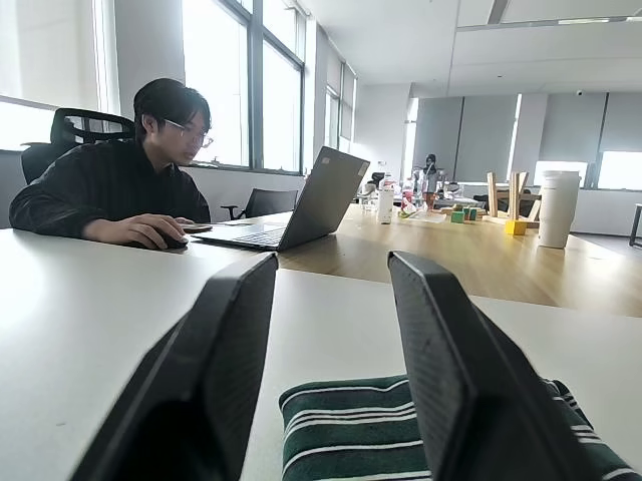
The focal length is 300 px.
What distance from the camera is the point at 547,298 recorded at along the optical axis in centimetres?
45.8

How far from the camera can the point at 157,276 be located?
1.461 ft

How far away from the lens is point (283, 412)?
19.0 centimetres

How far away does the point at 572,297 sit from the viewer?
18.28 inches

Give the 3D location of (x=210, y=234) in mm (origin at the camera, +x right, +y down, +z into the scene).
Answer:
(-291, -45, 774)

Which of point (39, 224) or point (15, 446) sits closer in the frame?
point (15, 446)

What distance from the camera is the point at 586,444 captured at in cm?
15.5

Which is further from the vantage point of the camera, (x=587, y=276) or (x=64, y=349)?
(x=587, y=276)

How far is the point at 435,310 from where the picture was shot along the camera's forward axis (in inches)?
2.58

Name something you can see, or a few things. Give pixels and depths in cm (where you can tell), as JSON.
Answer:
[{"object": "open laptop", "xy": [321, 205]}, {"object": "tall white tumbler", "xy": [559, 207], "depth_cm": 85.5}]

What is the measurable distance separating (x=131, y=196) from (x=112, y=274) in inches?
21.66

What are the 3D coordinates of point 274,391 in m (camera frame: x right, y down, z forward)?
(-0.036, 0.100, 0.219)

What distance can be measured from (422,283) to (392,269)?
28mm

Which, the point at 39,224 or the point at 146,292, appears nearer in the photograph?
the point at 146,292

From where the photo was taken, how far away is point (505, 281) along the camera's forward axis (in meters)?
0.534

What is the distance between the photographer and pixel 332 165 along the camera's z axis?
2.260ft

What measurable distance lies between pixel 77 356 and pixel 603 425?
395 mm
